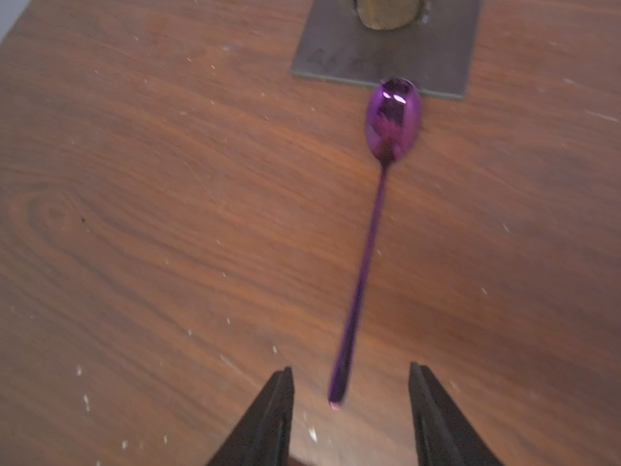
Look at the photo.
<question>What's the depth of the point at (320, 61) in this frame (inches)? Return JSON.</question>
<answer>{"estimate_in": 8.7}</answer>
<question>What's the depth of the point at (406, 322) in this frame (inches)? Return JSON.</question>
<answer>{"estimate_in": 6.2}</answer>
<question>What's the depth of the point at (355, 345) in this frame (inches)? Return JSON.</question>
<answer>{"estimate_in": 6.4}</answer>
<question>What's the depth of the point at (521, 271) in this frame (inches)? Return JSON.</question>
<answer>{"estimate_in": 5.8}</answer>
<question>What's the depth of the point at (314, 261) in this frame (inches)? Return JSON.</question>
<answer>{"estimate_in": 7.2}</answer>
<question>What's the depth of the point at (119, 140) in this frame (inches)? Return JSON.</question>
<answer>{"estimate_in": 10.5}</answer>
